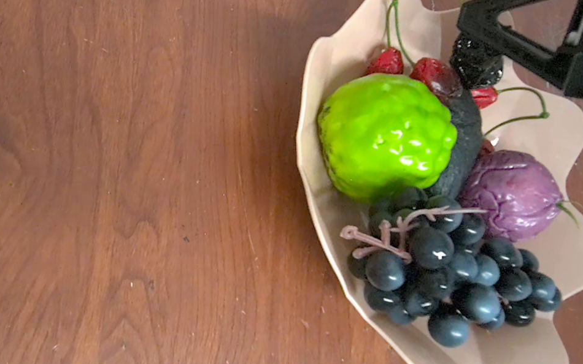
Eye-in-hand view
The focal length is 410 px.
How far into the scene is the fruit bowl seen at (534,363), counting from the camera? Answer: 293 mm.
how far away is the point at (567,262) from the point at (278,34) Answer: 257 mm.
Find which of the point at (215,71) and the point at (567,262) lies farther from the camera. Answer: The point at (567,262).
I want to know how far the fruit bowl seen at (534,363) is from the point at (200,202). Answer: 222 mm.
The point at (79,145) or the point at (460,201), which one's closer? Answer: The point at (79,145).
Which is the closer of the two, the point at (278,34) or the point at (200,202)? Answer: The point at (200,202).
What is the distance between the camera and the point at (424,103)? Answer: 278 mm.
